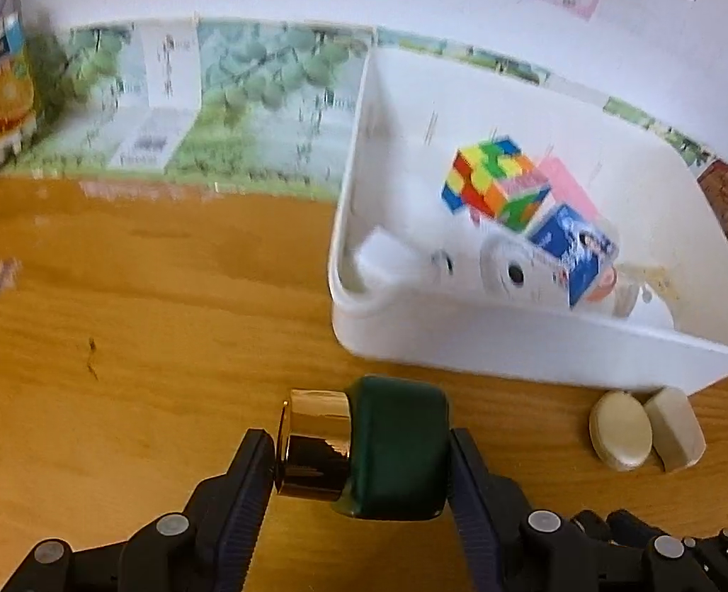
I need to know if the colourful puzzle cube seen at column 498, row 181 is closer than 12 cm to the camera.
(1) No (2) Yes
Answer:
1
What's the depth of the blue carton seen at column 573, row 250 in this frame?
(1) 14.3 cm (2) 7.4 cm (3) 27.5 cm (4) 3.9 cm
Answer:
3
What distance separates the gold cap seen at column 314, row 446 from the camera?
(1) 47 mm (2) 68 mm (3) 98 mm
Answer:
3
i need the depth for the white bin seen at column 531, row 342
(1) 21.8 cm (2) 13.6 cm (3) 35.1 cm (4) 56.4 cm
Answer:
1
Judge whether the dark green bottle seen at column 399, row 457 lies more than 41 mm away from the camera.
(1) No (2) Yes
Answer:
2
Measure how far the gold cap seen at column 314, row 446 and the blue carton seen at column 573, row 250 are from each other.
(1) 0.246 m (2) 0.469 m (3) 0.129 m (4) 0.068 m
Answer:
1
